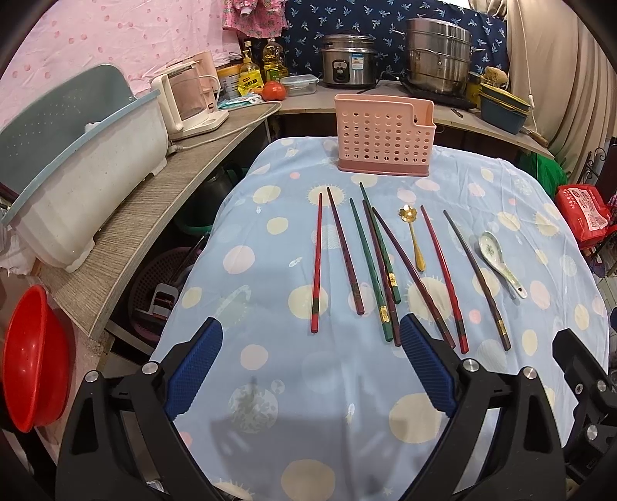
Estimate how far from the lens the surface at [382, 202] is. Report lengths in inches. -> ~14.6 in
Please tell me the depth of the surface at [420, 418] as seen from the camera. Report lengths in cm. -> ~16.5 cm
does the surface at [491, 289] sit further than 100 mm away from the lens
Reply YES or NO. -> YES
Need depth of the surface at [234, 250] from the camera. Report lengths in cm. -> ~33.3 cm
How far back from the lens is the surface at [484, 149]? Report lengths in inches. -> ~27.0 in
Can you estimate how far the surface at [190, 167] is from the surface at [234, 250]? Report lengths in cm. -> ~22.7 cm
